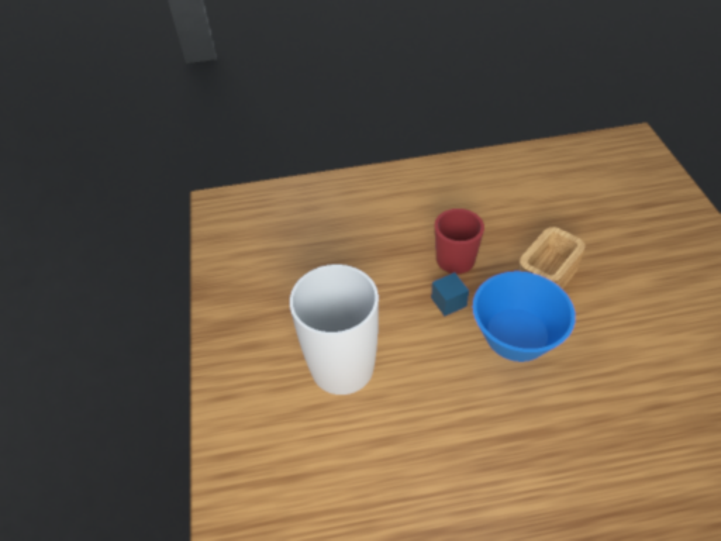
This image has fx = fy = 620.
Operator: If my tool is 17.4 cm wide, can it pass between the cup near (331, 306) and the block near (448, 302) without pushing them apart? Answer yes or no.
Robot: No.
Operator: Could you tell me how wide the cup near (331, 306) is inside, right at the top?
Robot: 8.2 cm.
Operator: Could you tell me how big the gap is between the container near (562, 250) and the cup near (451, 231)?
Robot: 5.2 cm.
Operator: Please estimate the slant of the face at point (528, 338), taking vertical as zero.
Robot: 90 deg.
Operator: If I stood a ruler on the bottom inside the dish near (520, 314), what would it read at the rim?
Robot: 4.5 cm.
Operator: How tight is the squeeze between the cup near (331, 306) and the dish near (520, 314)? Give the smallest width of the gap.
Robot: 11.2 cm.
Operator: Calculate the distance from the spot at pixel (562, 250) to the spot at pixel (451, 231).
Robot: 14.3 cm.
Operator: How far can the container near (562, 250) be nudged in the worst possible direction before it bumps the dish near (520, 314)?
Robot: 0.7 cm.
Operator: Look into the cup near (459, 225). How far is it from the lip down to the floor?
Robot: 6.0 cm.
